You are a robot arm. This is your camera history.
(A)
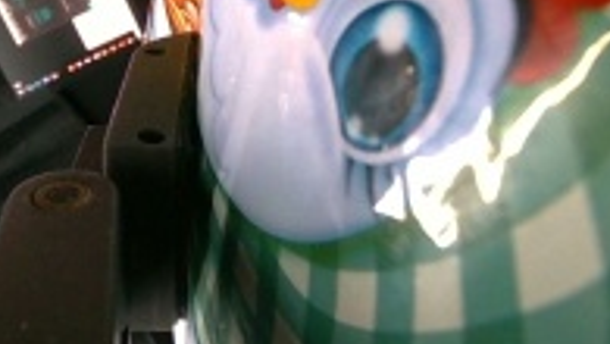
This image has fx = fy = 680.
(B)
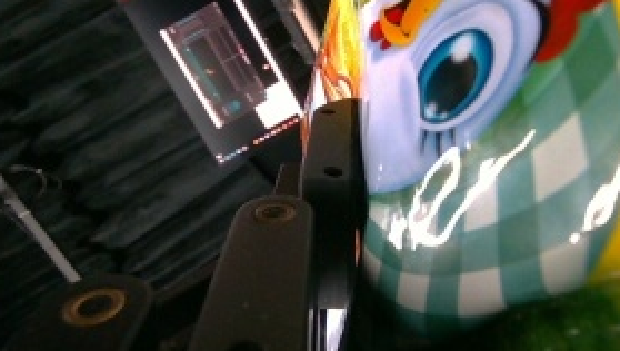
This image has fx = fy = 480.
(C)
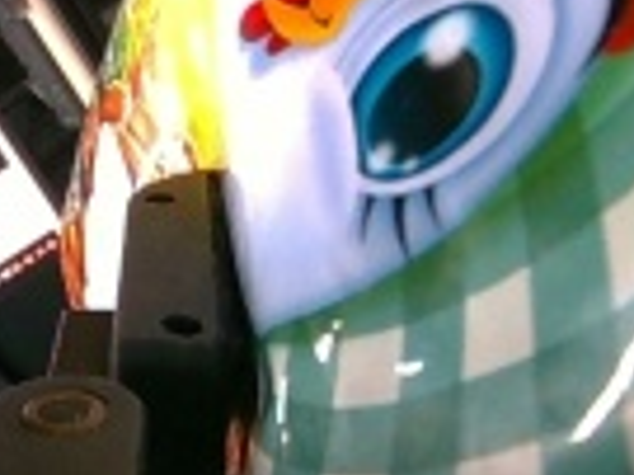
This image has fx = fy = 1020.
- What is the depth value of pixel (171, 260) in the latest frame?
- 9.5cm.
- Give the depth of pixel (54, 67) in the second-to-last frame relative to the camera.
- 230.9cm.
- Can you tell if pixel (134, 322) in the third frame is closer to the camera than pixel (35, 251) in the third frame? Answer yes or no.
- Yes.
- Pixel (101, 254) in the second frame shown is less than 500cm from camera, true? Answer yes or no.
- Yes.
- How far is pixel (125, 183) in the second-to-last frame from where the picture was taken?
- 248.0cm.
